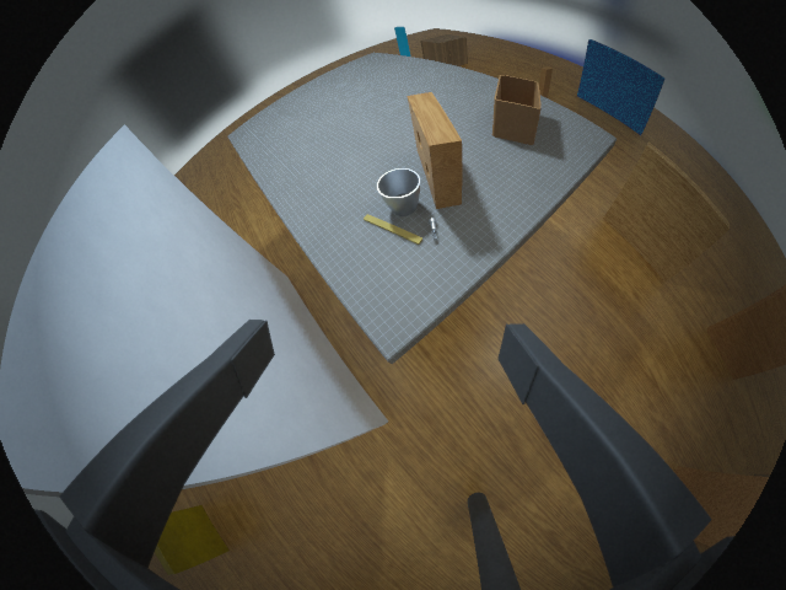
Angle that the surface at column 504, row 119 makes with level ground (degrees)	90
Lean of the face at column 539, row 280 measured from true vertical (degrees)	90
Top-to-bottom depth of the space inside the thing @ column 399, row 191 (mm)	45
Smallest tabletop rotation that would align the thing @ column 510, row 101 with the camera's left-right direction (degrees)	69
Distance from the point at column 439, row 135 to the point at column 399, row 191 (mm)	127
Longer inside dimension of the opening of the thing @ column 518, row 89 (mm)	143
